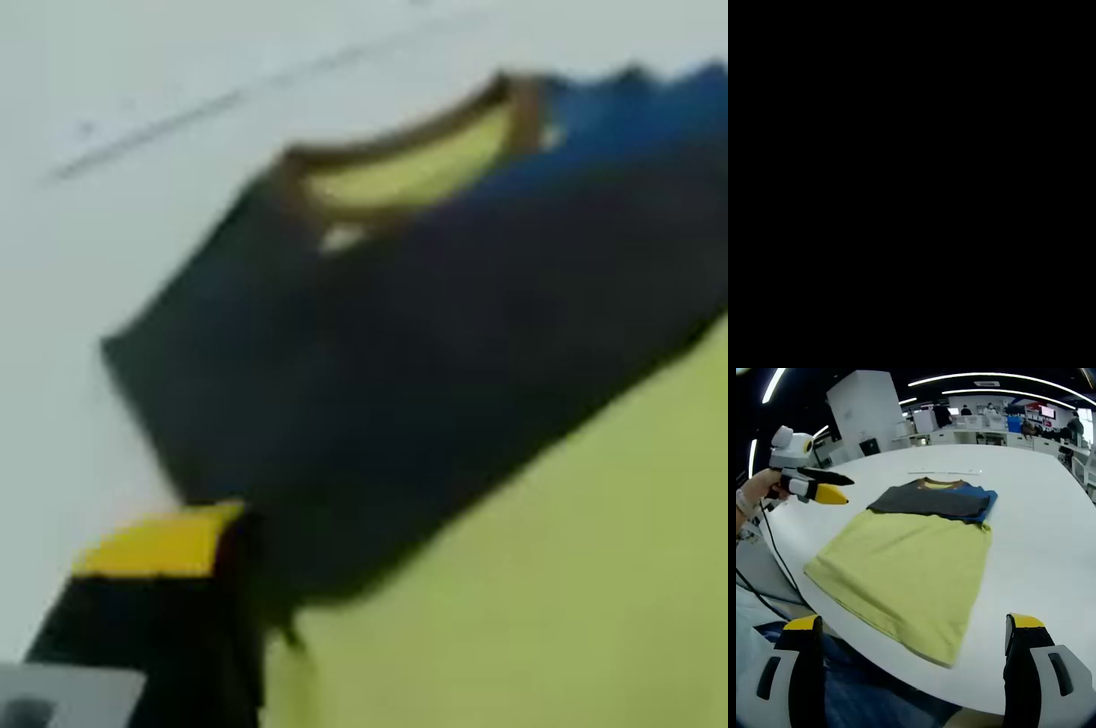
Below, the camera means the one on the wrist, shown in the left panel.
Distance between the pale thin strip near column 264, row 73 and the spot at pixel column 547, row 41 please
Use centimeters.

17.1 cm

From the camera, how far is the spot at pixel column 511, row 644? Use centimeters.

22.0 cm

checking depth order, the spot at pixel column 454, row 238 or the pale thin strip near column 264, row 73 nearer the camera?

the spot at pixel column 454, row 238

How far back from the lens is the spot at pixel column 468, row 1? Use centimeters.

44.4 cm

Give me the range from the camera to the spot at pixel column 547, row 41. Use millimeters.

403 mm

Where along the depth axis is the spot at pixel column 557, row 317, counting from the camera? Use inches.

11.0 in

